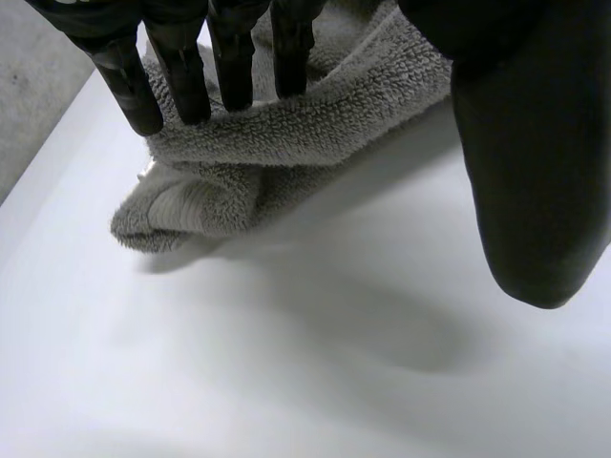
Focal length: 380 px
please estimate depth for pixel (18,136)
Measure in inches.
22.4

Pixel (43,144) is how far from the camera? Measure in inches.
22.8

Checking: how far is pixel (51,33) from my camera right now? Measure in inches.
24.2

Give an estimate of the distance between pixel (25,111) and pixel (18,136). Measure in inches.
1.7

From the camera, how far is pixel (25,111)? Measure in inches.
22.7

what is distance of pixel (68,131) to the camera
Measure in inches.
21.3

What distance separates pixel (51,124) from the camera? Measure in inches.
23.9

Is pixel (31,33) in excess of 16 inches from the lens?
Yes.

